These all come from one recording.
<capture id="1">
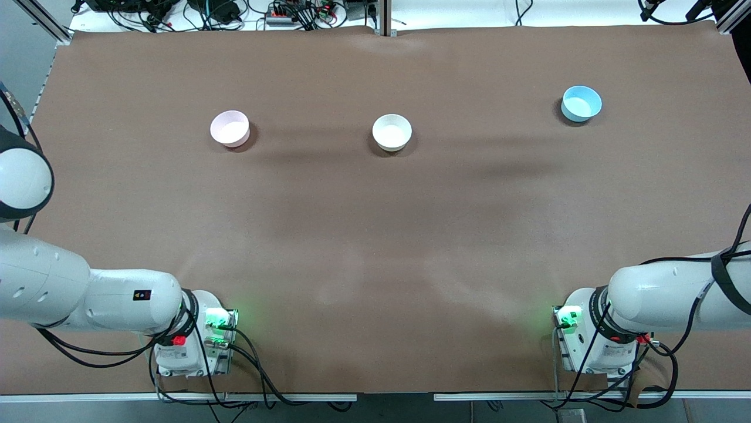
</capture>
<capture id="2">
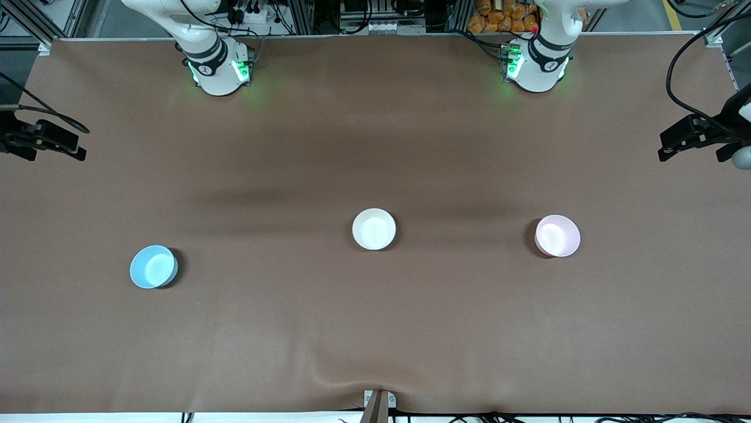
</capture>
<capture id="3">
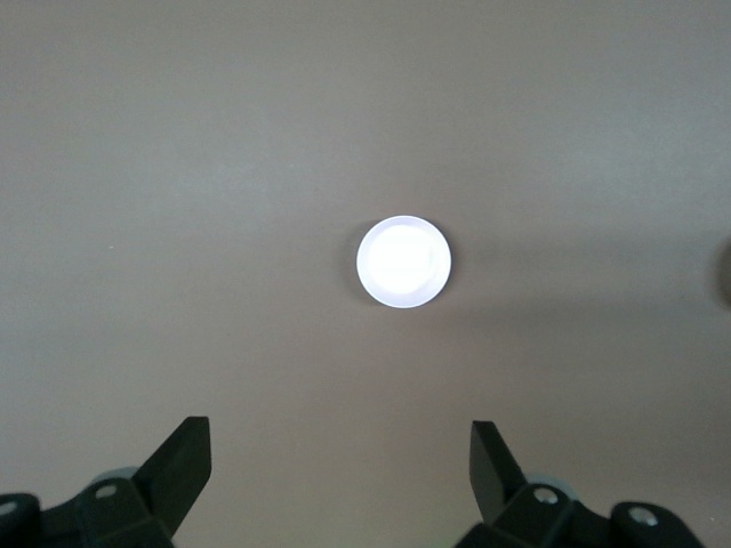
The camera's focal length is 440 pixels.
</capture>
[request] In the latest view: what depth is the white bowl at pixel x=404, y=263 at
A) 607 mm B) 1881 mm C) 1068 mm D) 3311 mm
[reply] A) 607 mm
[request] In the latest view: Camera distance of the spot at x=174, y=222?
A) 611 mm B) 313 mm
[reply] A) 611 mm
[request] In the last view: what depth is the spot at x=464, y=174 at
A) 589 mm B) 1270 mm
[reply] A) 589 mm
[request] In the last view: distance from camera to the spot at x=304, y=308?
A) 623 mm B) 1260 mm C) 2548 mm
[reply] A) 623 mm
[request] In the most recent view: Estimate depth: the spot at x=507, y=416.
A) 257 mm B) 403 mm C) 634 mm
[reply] C) 634 mm
